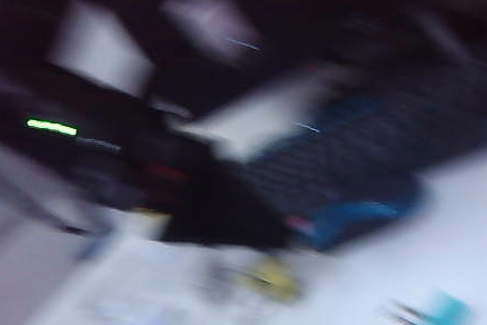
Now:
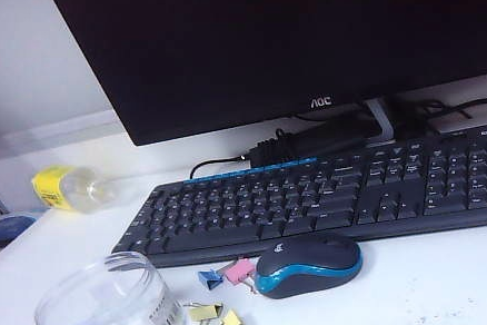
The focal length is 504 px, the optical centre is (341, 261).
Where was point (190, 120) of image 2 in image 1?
[247, 90]
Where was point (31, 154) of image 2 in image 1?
hidden
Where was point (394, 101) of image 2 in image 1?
[467, 20]
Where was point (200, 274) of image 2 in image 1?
hidden
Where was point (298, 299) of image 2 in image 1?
[361, 252]
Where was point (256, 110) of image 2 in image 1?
[309, 61]
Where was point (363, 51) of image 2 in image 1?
out of view
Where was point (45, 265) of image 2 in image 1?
[134, 264]
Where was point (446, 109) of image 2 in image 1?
out of view
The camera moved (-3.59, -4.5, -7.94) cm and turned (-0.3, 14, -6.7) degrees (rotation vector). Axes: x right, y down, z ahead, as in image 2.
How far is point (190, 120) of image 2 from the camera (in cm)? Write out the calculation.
Same point in image 1: (247, 90)
Lens distortion: small
Corrected for the turn = (247, 90) rotated by (0.3, -14, 6.7) degrees = (134, 56)
Disparity in y = 56 - 120 = -64 px
Pixels from centre = 56 - 261 = -205 px
Depth = (focal length * move down - pixels from centre * move ahead) / disparity = (504 * (-4.5) - (-205) * (-7.94)) / (-64) = (-2268 - 1627.7) / (-64) = -3895.7 / (-64) = 60.9 cm
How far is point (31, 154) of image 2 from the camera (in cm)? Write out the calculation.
Same point in image 1: hidden, so can't triangulate
Depth ≈ 83.4 cm
